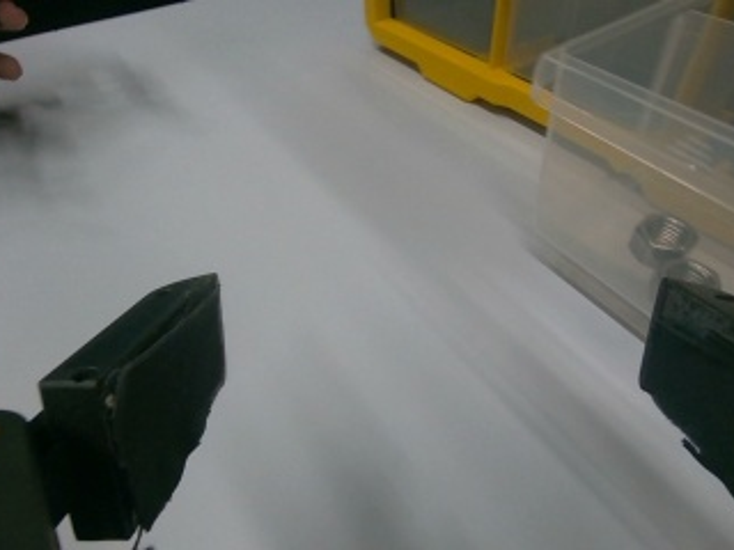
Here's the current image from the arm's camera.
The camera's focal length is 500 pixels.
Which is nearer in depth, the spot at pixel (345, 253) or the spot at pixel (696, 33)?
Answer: the spot at pixel (696, 33)
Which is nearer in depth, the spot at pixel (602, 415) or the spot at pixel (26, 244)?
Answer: the spot at pixel (602, 415)
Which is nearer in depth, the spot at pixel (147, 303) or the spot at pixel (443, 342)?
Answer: the spot at pixel (147, 303)
